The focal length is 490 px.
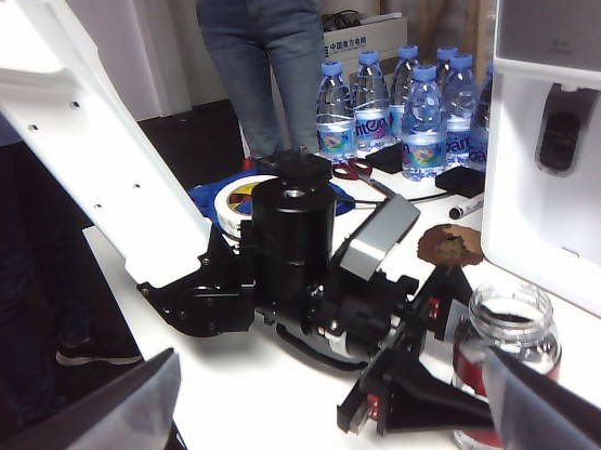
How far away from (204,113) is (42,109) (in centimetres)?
343.5

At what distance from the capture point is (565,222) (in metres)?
0.502

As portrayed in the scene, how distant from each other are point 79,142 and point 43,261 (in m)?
1.157

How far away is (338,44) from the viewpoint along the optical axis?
1873 mm

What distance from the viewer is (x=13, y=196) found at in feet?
3.553

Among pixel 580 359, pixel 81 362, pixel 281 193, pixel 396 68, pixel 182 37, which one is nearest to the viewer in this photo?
pixel 281 193

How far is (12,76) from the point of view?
30.7 cm

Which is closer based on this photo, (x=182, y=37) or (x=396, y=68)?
(x=396, y=68)

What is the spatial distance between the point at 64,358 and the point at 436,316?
1417 mm

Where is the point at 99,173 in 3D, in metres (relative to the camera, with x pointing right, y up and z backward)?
(-0.140, 0.036, -0.351)

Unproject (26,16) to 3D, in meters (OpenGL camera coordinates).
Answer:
(-0.156, 0.119, -0.289)

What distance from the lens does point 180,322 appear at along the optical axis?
0.391 m

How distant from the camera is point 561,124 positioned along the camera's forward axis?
0.423 metres

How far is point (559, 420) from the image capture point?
3.07 inches

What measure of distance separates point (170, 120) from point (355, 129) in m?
2.967

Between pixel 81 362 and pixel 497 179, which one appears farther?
pixel 81 362

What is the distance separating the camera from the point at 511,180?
1.668ft

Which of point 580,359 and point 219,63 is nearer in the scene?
point 580,359

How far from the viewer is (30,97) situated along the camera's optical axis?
0.318 m

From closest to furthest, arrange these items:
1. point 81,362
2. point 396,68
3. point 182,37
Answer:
point 396,68, point 81,362, point 182,37

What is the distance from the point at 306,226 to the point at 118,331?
1384 mm

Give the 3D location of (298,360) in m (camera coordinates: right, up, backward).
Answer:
(-0.002, -0.127, -0.460)

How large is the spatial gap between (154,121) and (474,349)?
3.574 metres
